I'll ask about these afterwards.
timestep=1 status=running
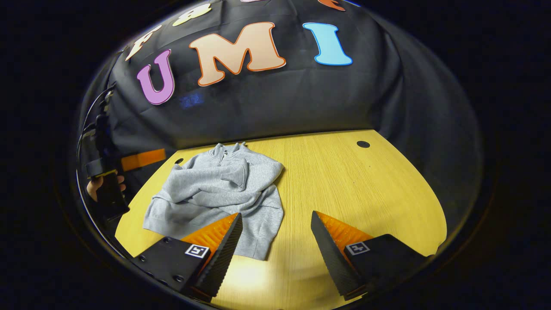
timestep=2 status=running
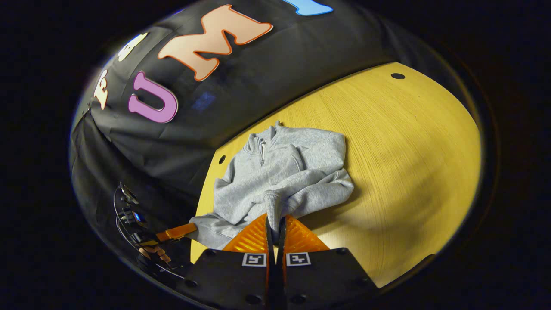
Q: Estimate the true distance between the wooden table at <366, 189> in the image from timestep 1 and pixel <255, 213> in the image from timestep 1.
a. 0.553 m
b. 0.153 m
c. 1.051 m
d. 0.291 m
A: d. 0.291 m
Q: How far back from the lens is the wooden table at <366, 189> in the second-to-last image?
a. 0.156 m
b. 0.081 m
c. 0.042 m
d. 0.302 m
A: d. 0.302 m
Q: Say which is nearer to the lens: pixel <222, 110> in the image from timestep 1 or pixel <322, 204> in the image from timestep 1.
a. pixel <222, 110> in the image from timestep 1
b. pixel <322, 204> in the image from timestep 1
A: b. pixel <322, 204> in the image from timestep 1
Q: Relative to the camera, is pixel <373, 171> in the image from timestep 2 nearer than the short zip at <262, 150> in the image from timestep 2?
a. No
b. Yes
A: b. Yes
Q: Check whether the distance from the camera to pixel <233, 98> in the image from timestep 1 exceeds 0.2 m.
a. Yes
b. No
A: a. Yes
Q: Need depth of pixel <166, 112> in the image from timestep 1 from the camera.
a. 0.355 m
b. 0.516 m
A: b. 0.516 m
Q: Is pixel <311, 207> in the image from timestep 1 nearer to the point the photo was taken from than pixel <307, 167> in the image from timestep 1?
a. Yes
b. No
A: a. Yes
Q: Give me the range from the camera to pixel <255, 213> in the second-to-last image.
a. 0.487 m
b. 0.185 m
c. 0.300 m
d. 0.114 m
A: c. 0.300 m
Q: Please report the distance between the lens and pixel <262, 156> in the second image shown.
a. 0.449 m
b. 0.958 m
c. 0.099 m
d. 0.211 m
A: a. 0.449 m
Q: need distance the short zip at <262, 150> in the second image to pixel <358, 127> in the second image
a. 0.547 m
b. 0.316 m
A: b. 0.316 m
